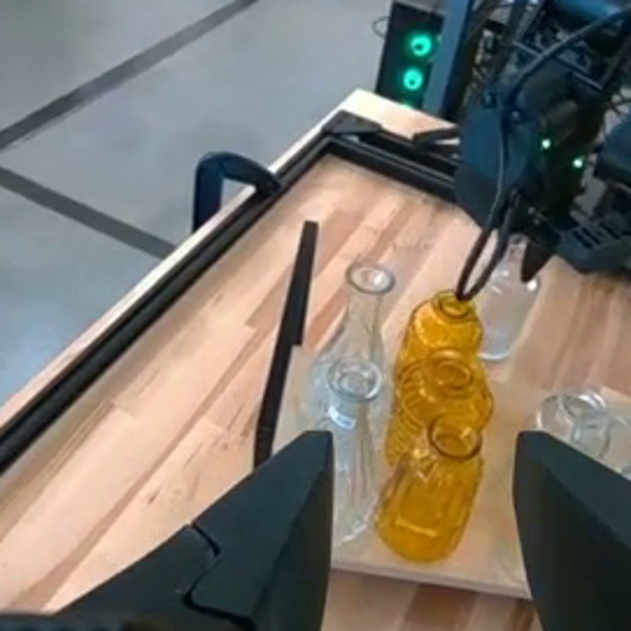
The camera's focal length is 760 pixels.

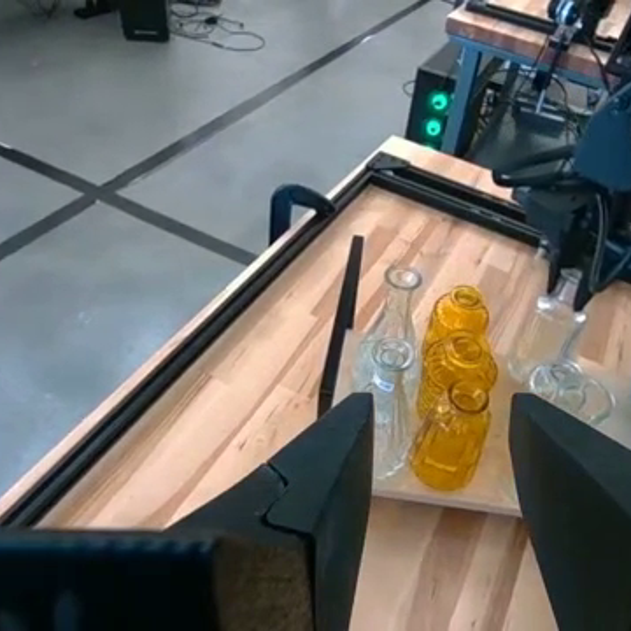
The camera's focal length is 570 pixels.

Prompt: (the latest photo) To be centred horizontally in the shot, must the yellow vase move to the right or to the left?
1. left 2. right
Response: 1.

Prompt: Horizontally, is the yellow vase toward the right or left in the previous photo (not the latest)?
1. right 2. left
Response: 1.

